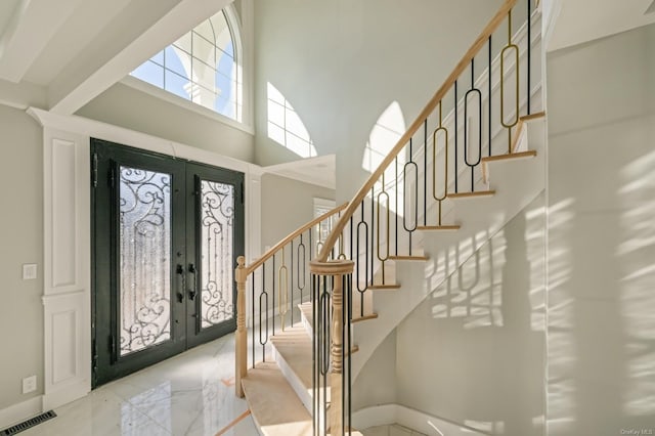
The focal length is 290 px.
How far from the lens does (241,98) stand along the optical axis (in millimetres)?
4207

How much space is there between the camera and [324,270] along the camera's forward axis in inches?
59.1

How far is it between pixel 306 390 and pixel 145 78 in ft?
11.1

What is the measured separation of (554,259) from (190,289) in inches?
135

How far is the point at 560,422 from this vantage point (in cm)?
143

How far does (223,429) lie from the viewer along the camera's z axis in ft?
7.00

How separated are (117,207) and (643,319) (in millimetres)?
3788

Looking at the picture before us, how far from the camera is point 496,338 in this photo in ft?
7.16

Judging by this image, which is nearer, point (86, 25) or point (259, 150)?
point (86, 25)

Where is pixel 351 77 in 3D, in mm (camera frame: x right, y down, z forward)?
(284, -1660, 3428)

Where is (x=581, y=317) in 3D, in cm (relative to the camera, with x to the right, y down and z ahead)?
(123, 48, 140)

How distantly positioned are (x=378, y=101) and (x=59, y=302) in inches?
140

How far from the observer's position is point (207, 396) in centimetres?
255

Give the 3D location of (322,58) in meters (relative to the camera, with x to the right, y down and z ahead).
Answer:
(-0.06, -2.00, 3.65)

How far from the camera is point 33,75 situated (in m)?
2.23

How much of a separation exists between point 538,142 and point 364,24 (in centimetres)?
257

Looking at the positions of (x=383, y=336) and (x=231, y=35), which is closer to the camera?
(x=383, y=336)

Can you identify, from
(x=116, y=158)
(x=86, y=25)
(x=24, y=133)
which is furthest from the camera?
(x=116, y=158)

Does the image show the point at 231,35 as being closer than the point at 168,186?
No

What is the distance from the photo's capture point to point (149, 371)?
297 cm

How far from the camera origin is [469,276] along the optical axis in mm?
2279

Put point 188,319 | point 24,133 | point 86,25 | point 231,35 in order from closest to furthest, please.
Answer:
point 86,25, point 24,133, point 188,319, point 231,35

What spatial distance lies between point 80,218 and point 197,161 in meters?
1.32
